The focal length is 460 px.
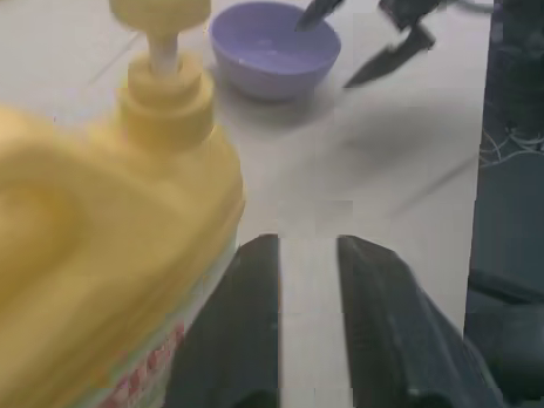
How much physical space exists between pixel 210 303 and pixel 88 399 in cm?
8.3

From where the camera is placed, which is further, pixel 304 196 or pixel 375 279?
pixel 304 196

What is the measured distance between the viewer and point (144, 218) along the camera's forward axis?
12.4 centimetres

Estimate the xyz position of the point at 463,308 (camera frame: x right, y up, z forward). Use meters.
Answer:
(0.133, -0.073, 0.316)

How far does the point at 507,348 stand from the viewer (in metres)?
0.448

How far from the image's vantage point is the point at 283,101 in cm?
45.3

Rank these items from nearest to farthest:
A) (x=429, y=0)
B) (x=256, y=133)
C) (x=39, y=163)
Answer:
(x=39, y=163), (x=429, y=0), (x=256, y=133)

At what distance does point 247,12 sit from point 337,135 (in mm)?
158

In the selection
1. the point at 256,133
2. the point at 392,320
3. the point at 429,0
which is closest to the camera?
the point at 392,320

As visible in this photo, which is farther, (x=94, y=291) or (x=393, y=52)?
(x=393, y=52)

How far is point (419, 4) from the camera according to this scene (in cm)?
35.0

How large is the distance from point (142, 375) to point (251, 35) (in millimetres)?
400

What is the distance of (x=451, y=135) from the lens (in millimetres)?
445

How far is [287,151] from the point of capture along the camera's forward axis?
0.409 meters

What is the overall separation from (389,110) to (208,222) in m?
0.361

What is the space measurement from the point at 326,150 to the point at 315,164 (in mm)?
22

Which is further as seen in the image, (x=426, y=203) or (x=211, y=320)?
(x=426, y=203)

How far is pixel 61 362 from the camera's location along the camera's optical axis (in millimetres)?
113

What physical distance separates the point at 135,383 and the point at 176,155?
0.255 ft

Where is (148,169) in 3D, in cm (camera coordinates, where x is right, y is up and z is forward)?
(-3.4, 1.0, 12.8)

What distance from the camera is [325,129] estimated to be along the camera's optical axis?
17.05 inches

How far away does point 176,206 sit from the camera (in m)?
0.132

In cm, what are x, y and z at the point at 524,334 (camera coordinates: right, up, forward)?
(25.0, -13.0, 44.6)
